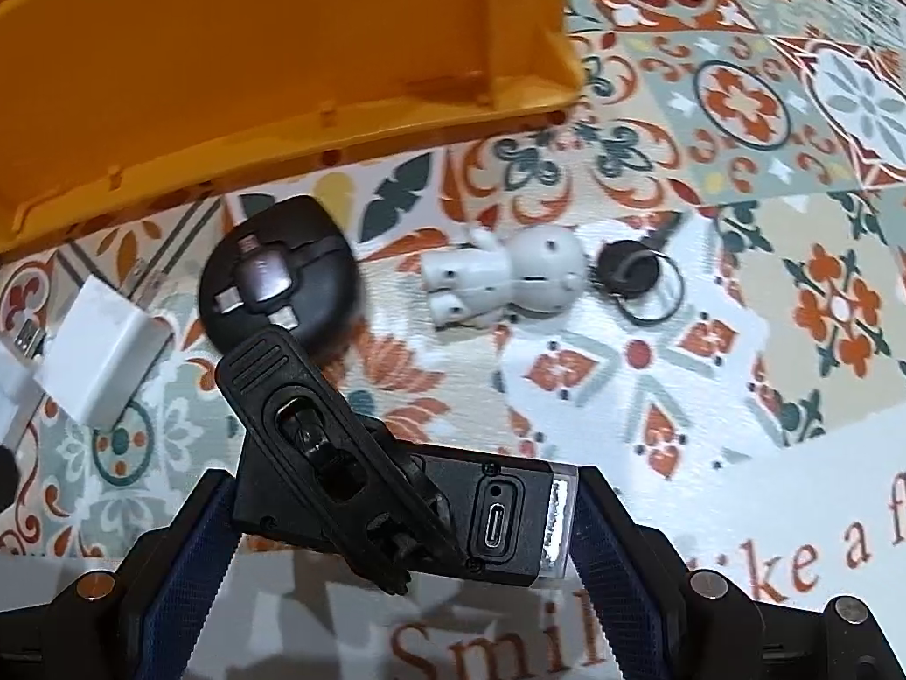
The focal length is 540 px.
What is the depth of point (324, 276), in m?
0.159
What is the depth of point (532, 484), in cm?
9.6
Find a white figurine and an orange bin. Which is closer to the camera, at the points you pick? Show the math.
White figurine: pixel (535, 269), depth ≈ 15.1 cm
Orange bin: pixel (166, 17), depth ≈ 13.0 cm
Compare the depths: 13.0 < 15.1
Closer: orange bin
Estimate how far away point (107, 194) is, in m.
0.196
